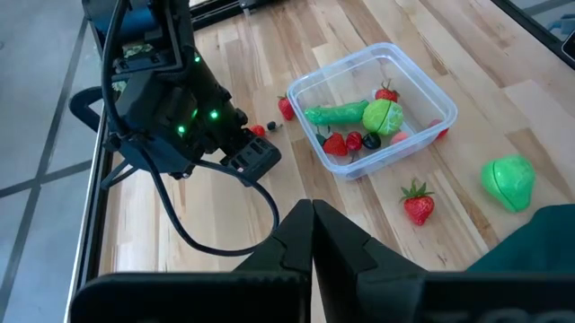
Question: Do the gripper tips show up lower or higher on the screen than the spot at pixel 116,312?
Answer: higher

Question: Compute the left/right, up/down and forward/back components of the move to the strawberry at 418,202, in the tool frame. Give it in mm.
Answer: 136 to the right; 99 down; 202 forward

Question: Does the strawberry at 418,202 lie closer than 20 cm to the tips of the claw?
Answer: no

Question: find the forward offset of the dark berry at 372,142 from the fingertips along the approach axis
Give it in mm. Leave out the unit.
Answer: 290

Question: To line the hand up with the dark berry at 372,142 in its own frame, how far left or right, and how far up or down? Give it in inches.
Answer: 4 to the right; 2 down

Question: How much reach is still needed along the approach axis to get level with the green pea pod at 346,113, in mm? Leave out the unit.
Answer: 332

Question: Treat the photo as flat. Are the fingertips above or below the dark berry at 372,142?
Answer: below

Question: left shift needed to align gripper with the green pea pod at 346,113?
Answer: no

